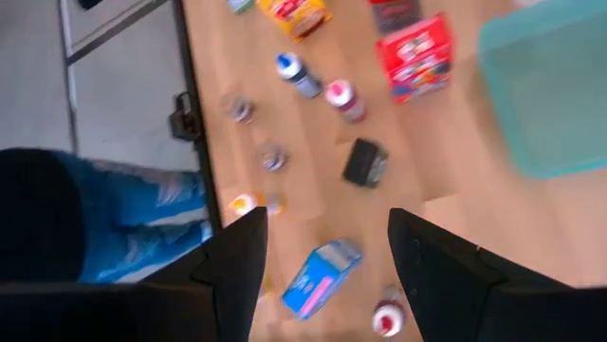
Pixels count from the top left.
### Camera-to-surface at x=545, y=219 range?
36.4 cm.

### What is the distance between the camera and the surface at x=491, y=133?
39.5 cm.

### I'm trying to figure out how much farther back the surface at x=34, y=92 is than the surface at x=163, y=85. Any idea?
54.7 cm.

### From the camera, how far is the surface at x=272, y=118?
52.6 cm.

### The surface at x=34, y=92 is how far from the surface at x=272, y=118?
277.4 cm.

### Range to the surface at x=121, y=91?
196.2 cm.

